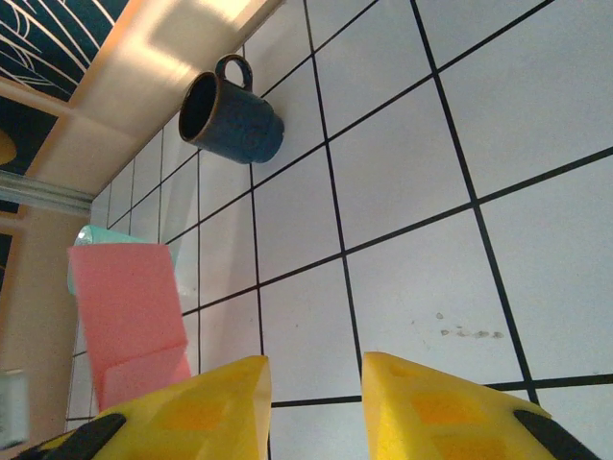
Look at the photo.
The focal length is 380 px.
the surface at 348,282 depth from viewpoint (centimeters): 27.5
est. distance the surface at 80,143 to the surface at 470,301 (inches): 26.7
